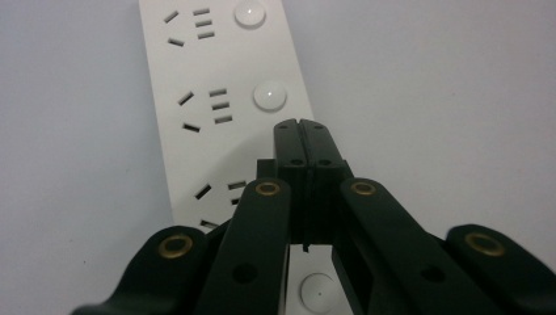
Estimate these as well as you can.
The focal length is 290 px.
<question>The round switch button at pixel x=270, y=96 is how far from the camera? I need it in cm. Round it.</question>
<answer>Looks like 13 cm.</answer>
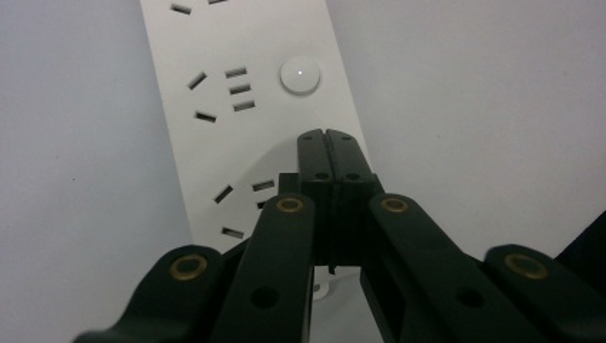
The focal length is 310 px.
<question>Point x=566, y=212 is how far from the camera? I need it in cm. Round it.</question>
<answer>Looks like 14 cm.</answer>
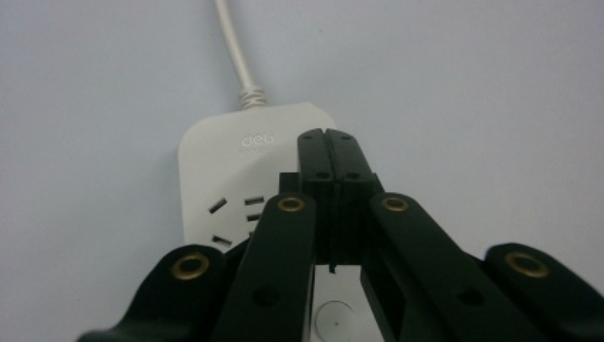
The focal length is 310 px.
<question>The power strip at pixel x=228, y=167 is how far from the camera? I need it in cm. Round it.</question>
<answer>Looks like 13 cm.</answer>
